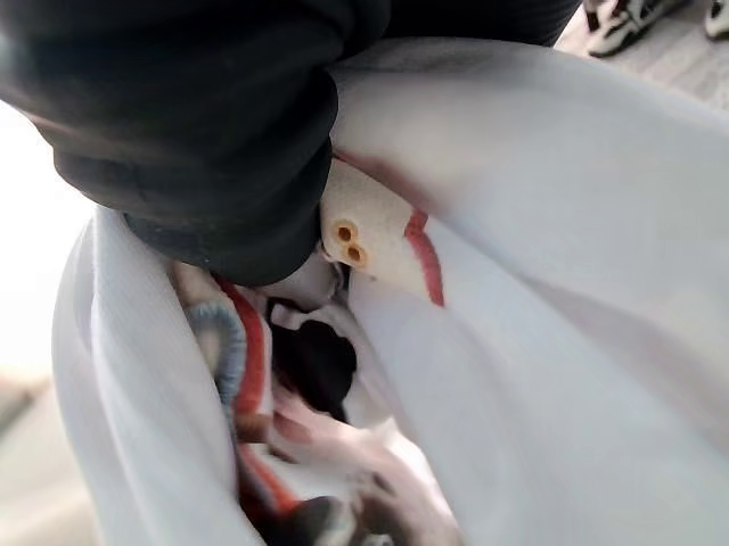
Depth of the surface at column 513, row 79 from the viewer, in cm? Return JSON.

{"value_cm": 7.6}

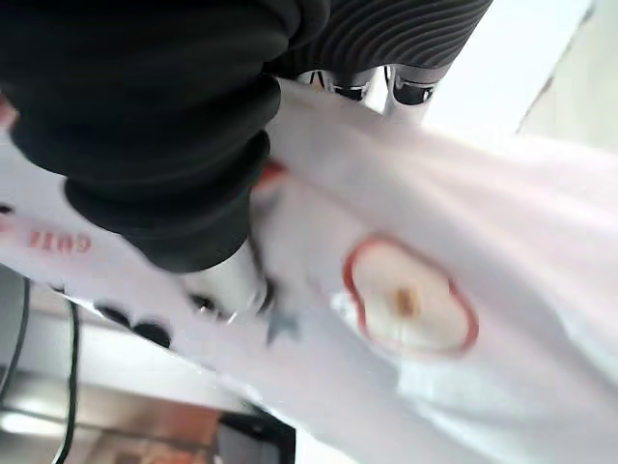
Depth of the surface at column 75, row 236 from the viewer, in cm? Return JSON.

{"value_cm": 9.8}

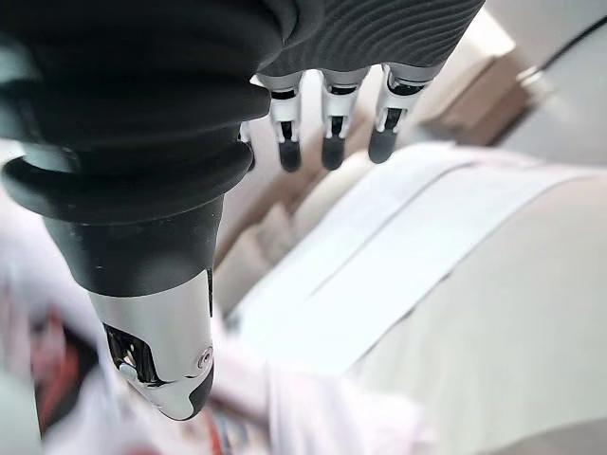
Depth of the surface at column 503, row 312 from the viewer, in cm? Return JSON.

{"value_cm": 39.1}

